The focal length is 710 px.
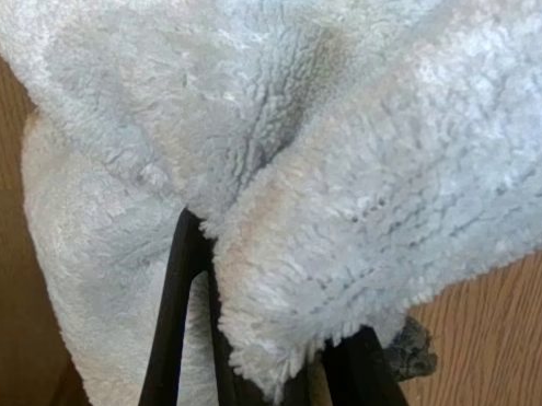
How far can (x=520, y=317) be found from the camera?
20.92 inches

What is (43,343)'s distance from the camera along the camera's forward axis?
498 millimetres

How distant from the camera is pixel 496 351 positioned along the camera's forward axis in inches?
21.30

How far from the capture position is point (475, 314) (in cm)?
52.7
